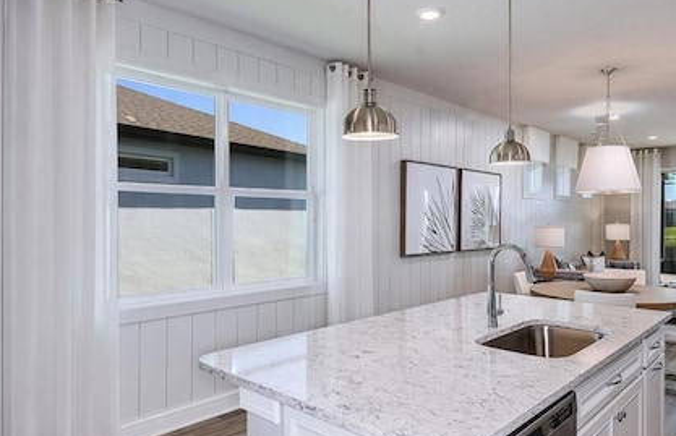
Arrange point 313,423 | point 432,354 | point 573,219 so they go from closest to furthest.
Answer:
1. point 313,423
2. point 432,354
3. point 573,219

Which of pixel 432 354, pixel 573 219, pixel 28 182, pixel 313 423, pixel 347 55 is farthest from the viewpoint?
pixel 573 219

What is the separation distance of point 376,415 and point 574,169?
8.01 m

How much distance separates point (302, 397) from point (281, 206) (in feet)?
8.72

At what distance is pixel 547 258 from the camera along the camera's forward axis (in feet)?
18.2

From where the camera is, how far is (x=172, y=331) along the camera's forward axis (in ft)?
10.5

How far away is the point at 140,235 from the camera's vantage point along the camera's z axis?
3.18 metres

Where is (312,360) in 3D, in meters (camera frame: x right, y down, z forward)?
(-0.09, 0.49, 1.74)

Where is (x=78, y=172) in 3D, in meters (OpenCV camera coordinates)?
(-1.36, -0.24, 2.74)

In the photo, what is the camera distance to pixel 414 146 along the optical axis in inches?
194

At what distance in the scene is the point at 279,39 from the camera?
3.65 m

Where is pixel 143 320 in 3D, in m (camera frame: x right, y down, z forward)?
(-1.17, 0.62, 3.09)

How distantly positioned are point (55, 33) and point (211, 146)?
112 centimetres

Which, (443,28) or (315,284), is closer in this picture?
(443,28)

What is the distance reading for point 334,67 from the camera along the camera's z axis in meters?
4.04

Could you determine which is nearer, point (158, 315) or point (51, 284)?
point (51, 284)

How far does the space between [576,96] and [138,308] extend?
4.50 meters

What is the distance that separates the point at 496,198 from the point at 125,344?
4.55m

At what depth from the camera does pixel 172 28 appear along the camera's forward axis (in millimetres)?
3209

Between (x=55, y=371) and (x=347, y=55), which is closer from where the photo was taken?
(x=55, y=371)

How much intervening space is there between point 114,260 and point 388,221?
98.6 inches

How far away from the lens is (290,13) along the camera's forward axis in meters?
3.18

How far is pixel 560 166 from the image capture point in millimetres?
7667
